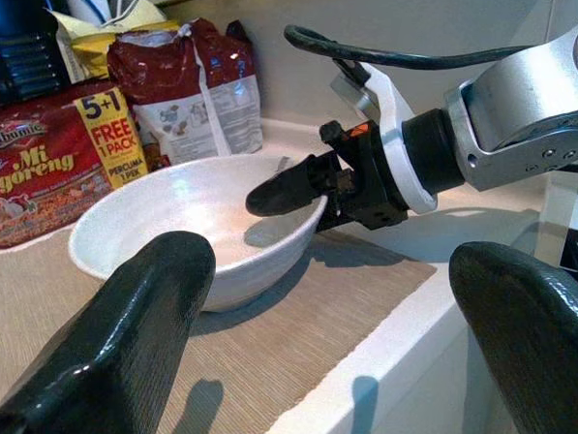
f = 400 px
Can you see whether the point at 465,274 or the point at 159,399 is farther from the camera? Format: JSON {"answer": "point at 465,274"}
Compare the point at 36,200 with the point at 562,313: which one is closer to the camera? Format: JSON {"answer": "point at 562,313"}
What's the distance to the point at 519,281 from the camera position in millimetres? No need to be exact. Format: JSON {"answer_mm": 75}
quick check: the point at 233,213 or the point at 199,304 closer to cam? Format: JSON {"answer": "point at 199,304"}
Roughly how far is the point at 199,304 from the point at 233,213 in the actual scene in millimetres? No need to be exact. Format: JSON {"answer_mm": 232}
